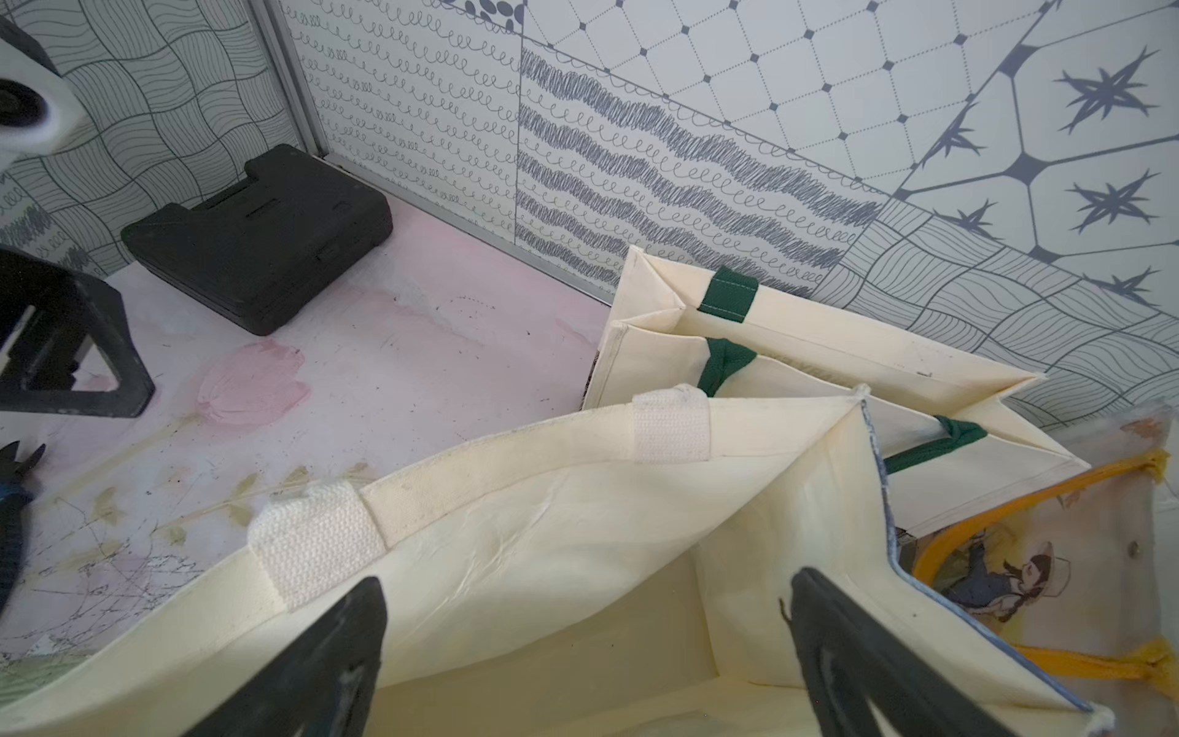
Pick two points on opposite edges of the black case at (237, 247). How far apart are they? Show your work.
Real span ≈ 23.1 cm
Edges: (184, 292), (335, 167)
Span in pixels = √((335 − 184)² + (292 − 167)²) = 196 px
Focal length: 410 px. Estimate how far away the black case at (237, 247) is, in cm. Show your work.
Distance = focal length × real span / span in pixels = 410 × 23.1 / 196 = 48.3 cm
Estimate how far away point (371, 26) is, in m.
0.522
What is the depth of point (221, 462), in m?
0.415
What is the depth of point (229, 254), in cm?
47.1
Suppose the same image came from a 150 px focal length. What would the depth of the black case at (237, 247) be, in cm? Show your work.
Distance = focal length × real span / span in pixels = 150 × 23.1 / 196 = 17.7 cm
